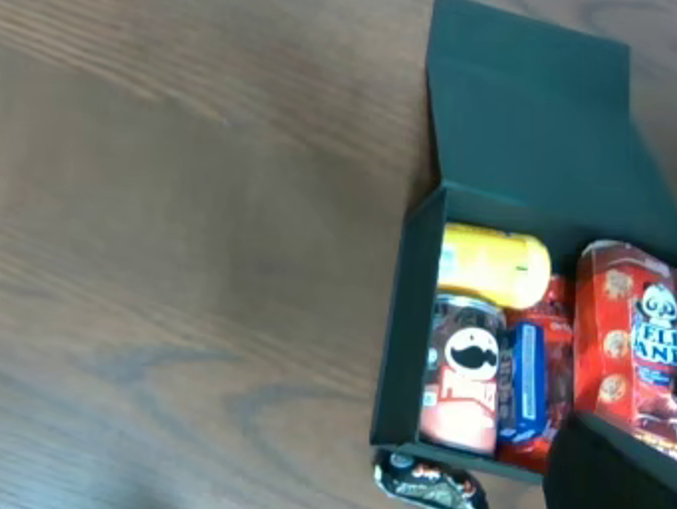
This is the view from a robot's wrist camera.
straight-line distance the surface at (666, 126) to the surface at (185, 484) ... 53.7 centimeters
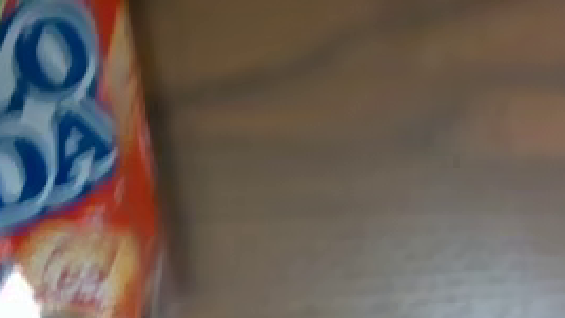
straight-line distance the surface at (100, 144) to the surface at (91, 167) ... 0.3 centimeters
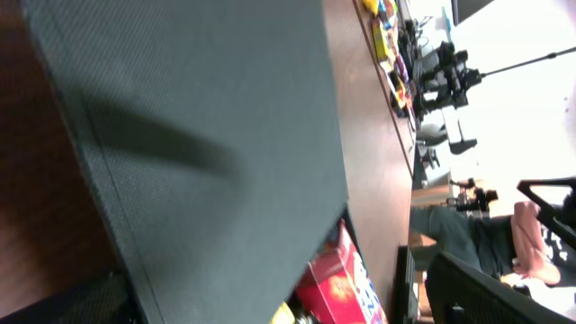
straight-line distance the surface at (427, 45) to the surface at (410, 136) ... 91.6 centimeters
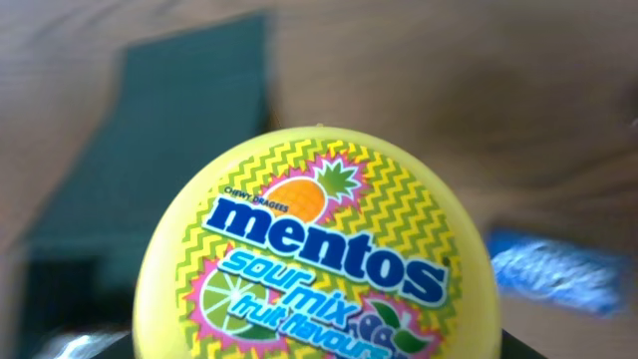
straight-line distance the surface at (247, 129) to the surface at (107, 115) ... 22.7 centimeters
